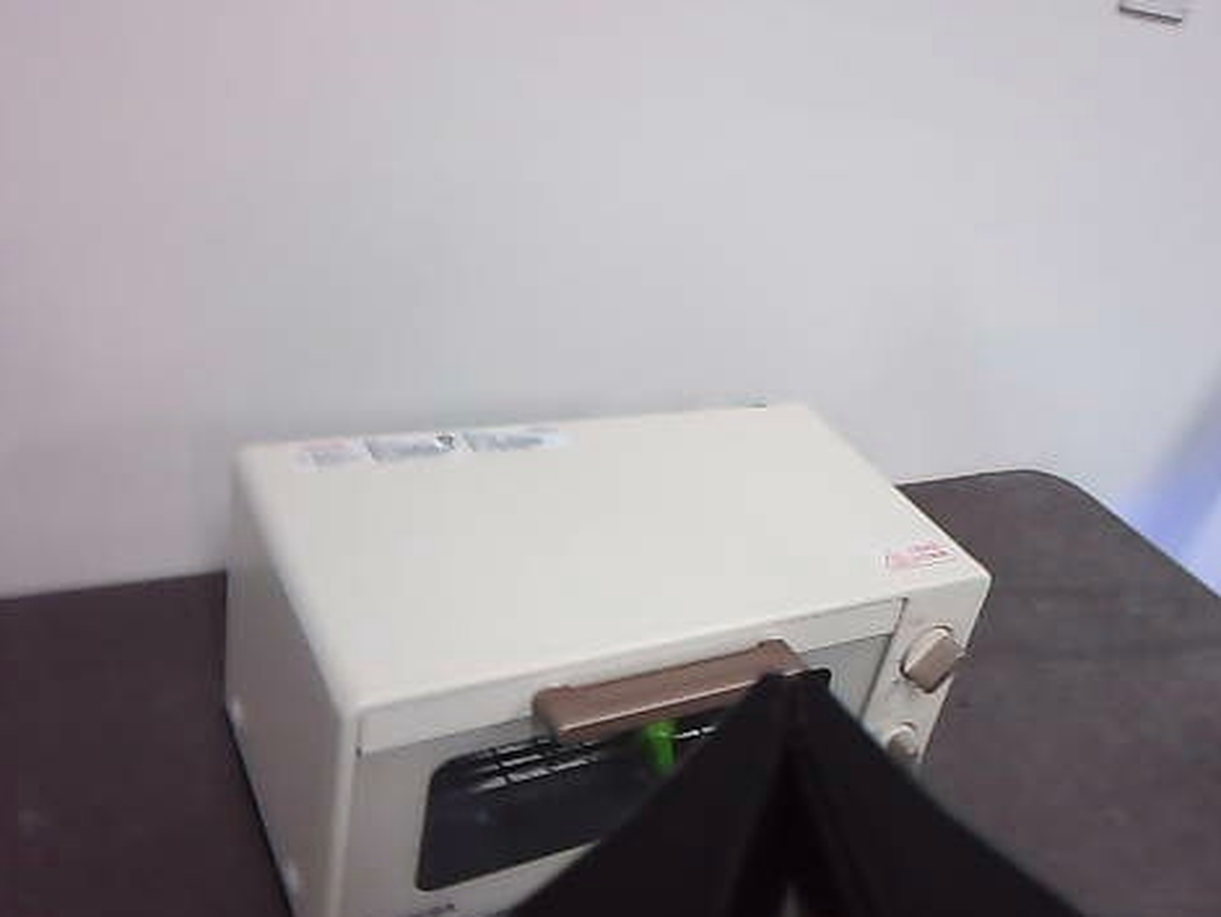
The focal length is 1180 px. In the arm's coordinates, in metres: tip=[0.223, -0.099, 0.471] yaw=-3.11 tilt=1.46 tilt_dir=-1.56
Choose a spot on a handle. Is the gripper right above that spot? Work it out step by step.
Handle: at (578, 713)
Spot straight below the gripper: below the image
Error right in the image ≈ -0.036 m
Error up in the image ≈ 0.316 m
Image right, in the arm's axes = (cos(yaw), sin(yaw)) = (cos(-3.11), sin(-3.11)) = (-1.000, -0.032)
Image up, in the arm's axes = (-sin(yaw), cos(yaw)) = (0.032, -1.000)
Move = error right · image right + error up · image up = -0.036 · (-1.000, -0.032) + 0.316 · (0.032, -1.000) = (0.046, -0.315) m
Target = tip + move = (0.223, -0.099) + (0.046, -0.315) = (0.269, -0.414) m
Distance to move = √(0.046² + (-0.315)²) = 0.318 m
Lined up (within 0.02 m)? 0.318 ≥ 0.02, so no
